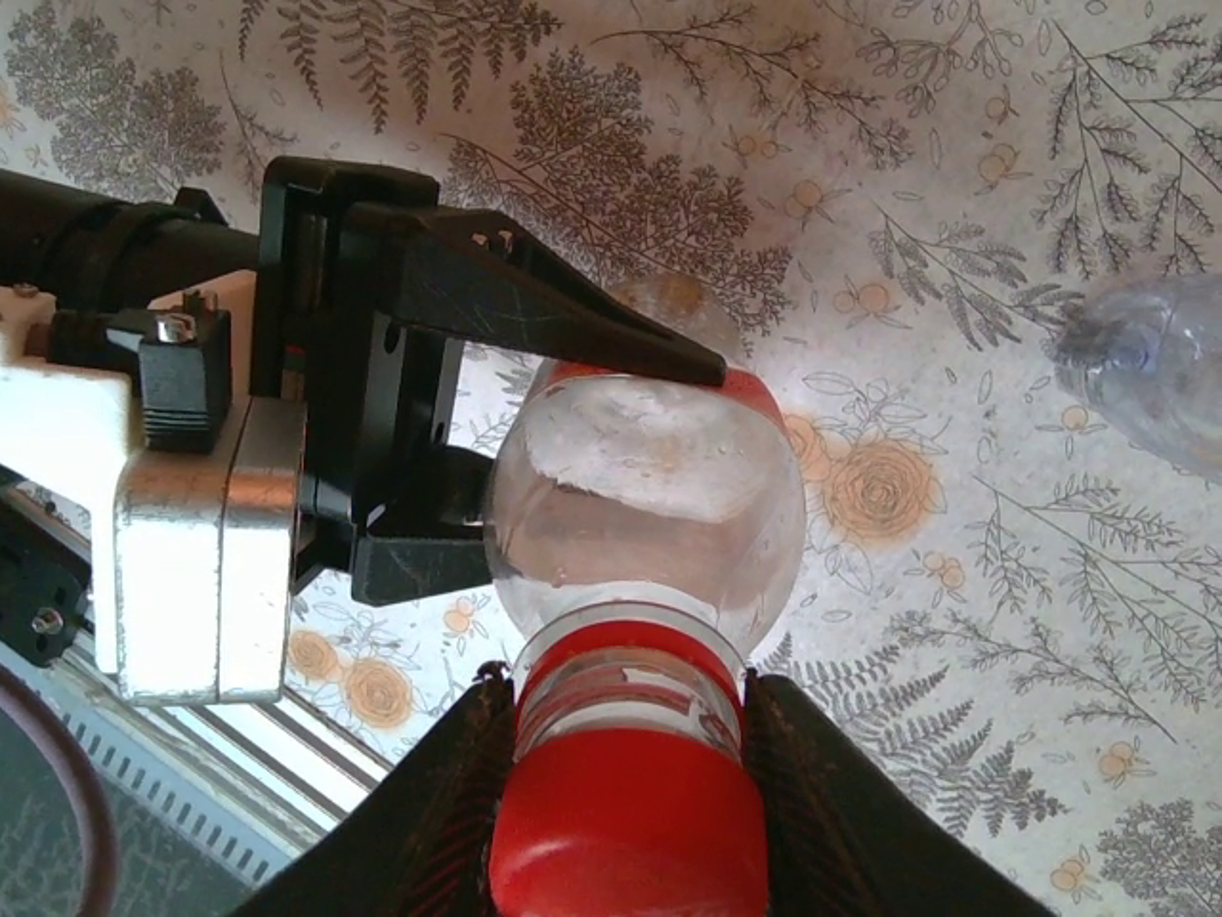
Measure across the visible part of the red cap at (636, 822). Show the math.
Actual span ≈ 2.8 cm
Opposite edges: (497, 822), (762, 822)
Span in the image = 762 - 497 = 265 px
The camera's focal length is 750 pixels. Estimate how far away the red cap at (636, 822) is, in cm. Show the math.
Depth = focal length · actual span / span in the image = 750 · 2.8 / 265 = 7.9 cm
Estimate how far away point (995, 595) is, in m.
0.303
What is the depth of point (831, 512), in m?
0.311
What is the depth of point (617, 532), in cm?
13.3
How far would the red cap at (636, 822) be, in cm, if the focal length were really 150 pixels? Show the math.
Depth = focal length · actual span / span in the image = 150 · 2.8 / 265 = 1.6 cm
